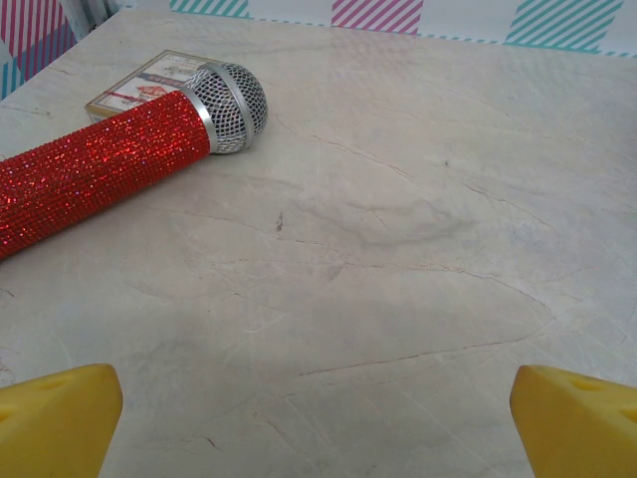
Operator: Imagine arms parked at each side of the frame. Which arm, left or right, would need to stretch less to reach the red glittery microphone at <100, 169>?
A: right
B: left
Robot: B: left
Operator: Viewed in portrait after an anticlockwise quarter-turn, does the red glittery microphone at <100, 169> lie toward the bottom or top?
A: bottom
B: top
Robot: A: bottom
